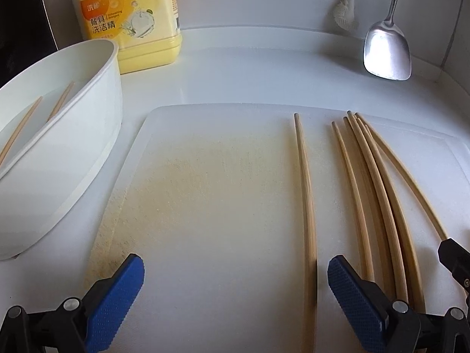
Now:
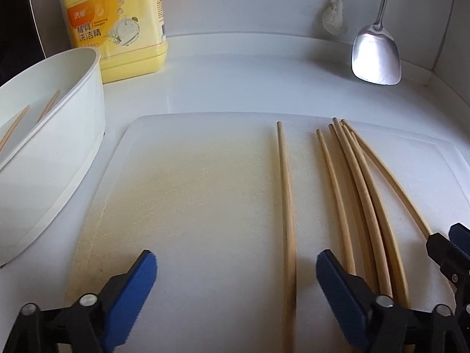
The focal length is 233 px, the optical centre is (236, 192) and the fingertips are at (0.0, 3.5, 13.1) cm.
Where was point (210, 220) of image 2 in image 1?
[231, 209]
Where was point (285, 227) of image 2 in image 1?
[304, 213]
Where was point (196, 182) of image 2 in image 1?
[216, 171]
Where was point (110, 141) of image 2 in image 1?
[127, 131]
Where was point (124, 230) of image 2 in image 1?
[146, 217]
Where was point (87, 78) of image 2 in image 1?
[108, 67]
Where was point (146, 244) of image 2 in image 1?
[167, 232]
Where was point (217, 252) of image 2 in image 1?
[238, 240]
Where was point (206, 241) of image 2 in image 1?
[227, 229]
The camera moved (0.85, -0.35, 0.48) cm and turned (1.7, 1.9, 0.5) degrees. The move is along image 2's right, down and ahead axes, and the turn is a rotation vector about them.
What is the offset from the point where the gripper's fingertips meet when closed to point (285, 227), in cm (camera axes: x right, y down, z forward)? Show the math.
Match in image 1: (304, 213)
Lens distortion: too large to triangulate
Depth ≈ 13.4 cm
Right of the camera = (x − centre x) × depth / focal length = (285 − 236) × 13.4 / 233 = 2.8 cm
Down from the camera = (y − centre y) × depth / focal length = (227 − 192) × 13.4 / 233 = 2.0 cm
Offset = (right, down, depth) − fingertips = (2.8, 2.0, 13.4) − (0.0, 3.5, 13.1) = (2.8, -1.5, 0.3) cm
Is that point where the fingertips would close? maybe
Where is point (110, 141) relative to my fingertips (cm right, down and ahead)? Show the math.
Match in image 1: (127, 131)
Lens distortion: too large to triangulate
Depth ≈ 19.8 cm
Right of the camera ≈ -12.2 cm
Down from the camera ≈ -4.9 cm
Offset = (right, down, depth) − fingertips = (-12.2, -4.9, 19.8) − (0.0, 3.5, 13.1) = (-12.2, -8.4, 6.7) cm
Is that point where the fingertips would close? no
